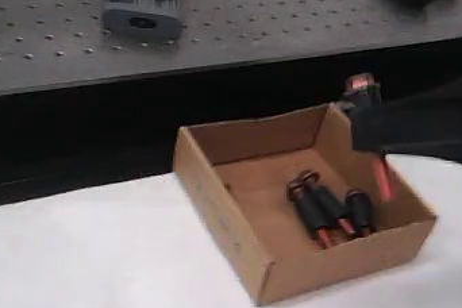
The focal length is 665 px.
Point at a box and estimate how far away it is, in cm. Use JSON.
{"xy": [269, 265], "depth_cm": 44.2}
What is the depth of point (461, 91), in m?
0.349
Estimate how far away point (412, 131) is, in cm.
35.9
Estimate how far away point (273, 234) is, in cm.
52.5
